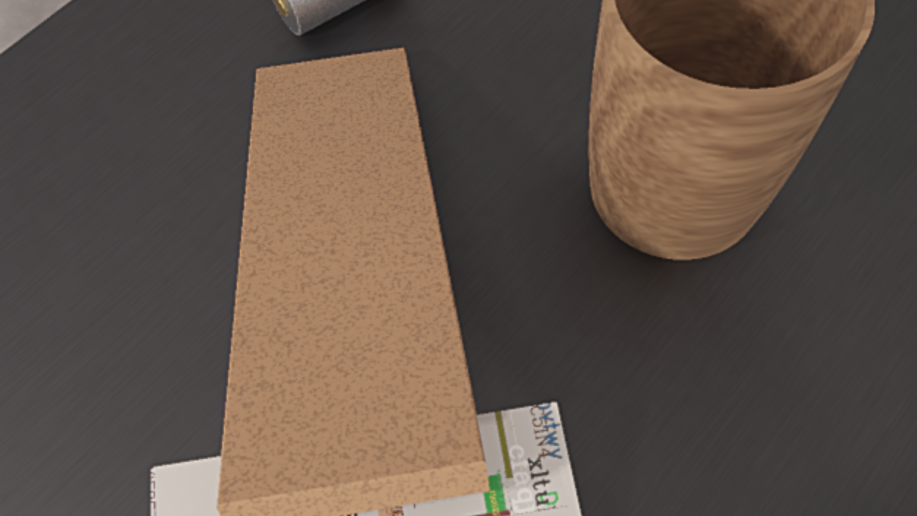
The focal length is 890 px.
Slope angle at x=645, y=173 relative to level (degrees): 88
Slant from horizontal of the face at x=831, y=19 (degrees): 90
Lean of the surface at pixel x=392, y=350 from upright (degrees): 67
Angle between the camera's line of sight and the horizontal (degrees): 60
